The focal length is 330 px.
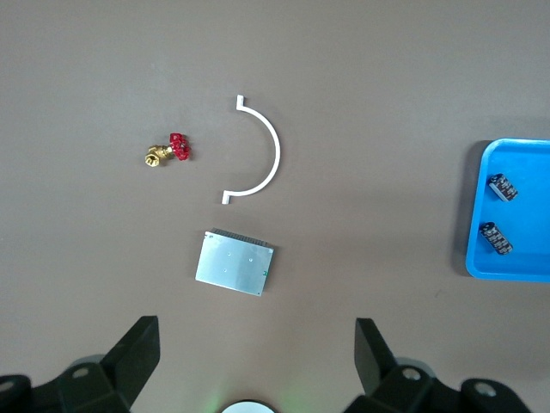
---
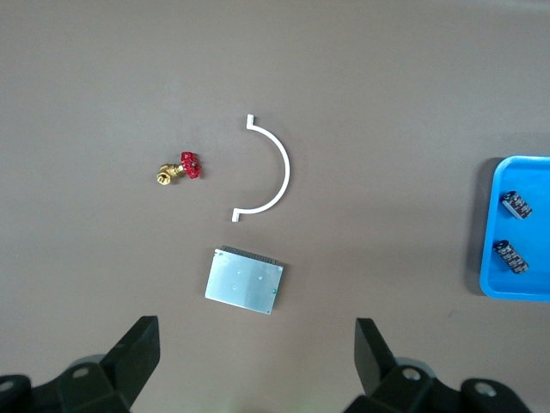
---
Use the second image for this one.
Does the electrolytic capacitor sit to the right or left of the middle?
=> Right.
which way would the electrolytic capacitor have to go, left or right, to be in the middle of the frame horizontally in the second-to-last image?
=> Left.
